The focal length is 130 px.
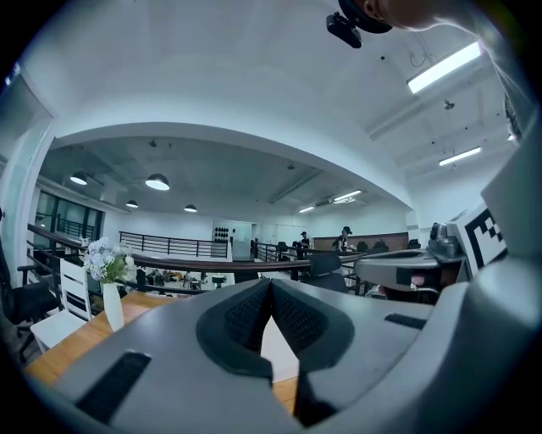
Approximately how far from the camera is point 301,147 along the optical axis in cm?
124.6

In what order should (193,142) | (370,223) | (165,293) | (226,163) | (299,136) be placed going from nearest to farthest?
(165,293) < (299,136) < (193,142) < (226,163) < (370,223)

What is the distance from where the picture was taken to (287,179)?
4.47m

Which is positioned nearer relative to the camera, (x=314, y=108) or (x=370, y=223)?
(x=314, y=108)

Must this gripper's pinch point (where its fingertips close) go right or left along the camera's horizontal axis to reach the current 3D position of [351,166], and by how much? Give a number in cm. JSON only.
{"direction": "right", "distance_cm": 116.8}

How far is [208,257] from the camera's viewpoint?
549.1 centimetres

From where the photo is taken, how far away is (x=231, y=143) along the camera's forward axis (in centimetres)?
115.0

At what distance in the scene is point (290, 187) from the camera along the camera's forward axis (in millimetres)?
4893

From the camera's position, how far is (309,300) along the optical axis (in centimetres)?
6.8

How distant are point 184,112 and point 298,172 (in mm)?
3656

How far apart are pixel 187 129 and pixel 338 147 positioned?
1.84 meters

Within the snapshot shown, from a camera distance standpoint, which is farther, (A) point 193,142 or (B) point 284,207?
(B) point 284,207

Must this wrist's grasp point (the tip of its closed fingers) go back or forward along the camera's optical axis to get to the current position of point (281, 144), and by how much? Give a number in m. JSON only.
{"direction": "forward", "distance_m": 1.062}

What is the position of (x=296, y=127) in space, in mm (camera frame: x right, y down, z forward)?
(329, -1045, 1300)

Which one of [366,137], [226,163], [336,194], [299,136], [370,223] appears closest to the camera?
[299,136]

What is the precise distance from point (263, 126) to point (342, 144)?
1.27 m

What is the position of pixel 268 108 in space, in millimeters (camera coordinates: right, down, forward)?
(2, -1253, 1210)

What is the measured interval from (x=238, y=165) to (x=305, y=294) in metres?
4.05

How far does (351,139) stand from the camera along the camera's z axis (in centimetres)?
177.6

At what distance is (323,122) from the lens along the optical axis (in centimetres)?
155.2

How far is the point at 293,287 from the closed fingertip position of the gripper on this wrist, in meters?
0.03

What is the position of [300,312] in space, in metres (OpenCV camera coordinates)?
(0.020, 0.061, 0.069)

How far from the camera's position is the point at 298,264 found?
1098mm

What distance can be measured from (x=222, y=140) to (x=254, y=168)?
2.84 m

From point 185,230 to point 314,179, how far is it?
5668 mm

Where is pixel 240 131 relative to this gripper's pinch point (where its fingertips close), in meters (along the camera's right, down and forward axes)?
(-0.266, -0.820, 0.904)

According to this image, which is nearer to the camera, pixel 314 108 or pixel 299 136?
pixel 299 136
